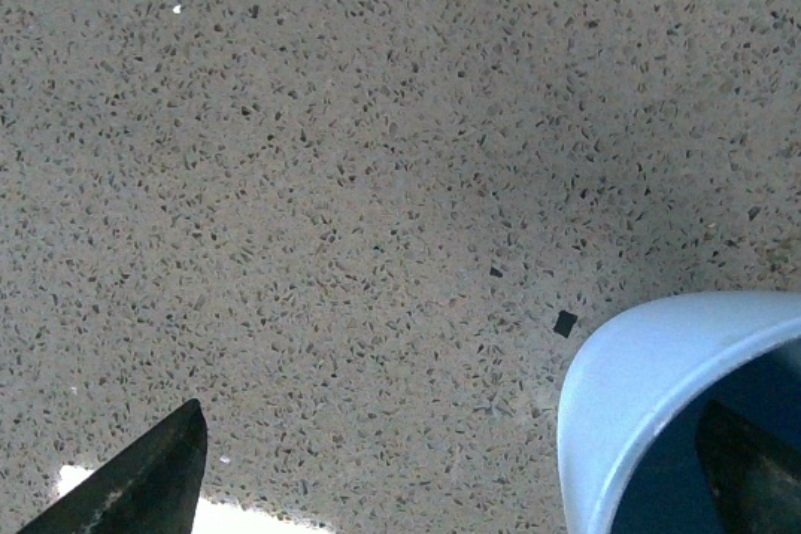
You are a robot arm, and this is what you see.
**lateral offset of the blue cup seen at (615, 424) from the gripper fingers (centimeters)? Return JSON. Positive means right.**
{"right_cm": 2.5}

